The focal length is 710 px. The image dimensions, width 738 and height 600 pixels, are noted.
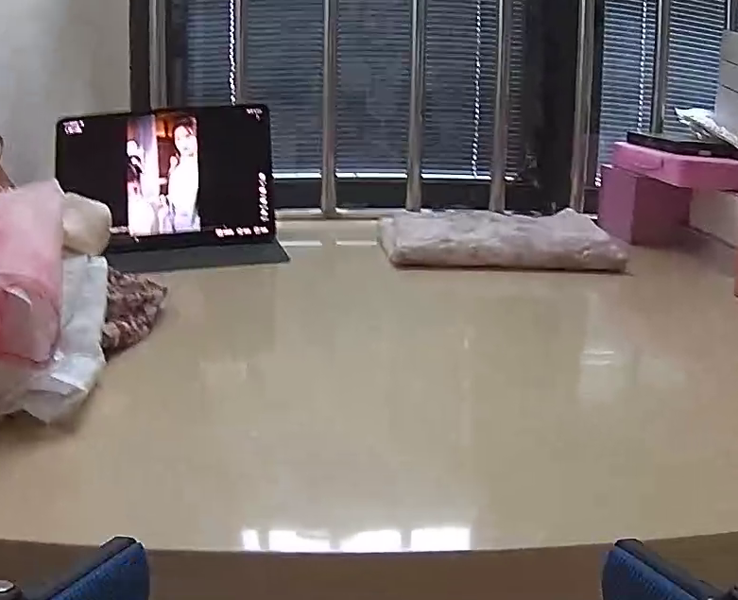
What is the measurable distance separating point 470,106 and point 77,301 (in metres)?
0.782

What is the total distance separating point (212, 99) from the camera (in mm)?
1097

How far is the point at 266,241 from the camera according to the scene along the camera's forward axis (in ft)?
3.036

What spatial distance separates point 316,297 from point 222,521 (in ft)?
1.243

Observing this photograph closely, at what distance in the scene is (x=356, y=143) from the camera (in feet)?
3.633

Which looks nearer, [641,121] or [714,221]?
[714,221]

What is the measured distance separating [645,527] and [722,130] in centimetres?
79.2

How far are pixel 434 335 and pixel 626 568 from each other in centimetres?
46.2

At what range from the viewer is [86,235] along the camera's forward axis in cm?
57.4

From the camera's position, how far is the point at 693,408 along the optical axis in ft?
1.474

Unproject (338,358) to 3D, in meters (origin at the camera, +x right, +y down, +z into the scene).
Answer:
(-0.023, 0.044, 0.537)

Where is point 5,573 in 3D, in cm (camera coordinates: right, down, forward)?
(-18.3, 13.2, 29.9)

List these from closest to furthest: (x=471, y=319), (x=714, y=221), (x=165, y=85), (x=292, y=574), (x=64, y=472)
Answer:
(x=292, y=574)
(x=64, y=472)
(x=471, y=319)
(x=714, y=221)
(x=165, y=85)

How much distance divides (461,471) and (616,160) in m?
0.817

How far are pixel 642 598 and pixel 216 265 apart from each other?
746 millimetres

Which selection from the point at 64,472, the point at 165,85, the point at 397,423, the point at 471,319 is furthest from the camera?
the point at 165,85

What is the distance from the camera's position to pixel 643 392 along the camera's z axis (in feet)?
1.562

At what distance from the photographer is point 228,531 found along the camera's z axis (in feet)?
1.037

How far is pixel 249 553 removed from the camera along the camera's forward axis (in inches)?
11.87

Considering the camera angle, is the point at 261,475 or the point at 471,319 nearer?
the point at 261,475

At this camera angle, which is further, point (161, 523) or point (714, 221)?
point (714, 221)

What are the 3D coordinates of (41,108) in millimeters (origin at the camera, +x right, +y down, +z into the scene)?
(-451, -274, 878)

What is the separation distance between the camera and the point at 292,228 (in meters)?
1.023
